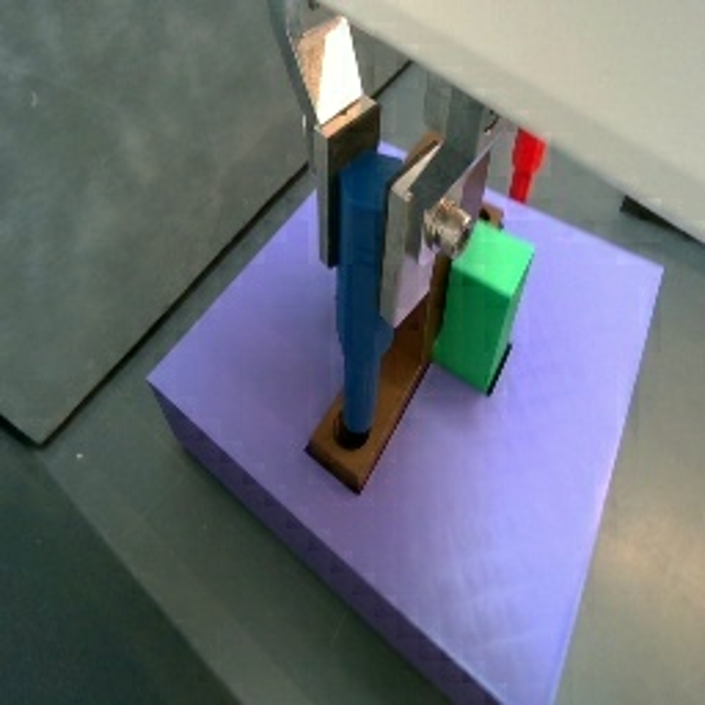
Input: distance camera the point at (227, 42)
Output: roughly 388 mm
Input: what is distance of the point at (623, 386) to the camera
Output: roughly 232 mm
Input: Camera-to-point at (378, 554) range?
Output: roughly 195 mm
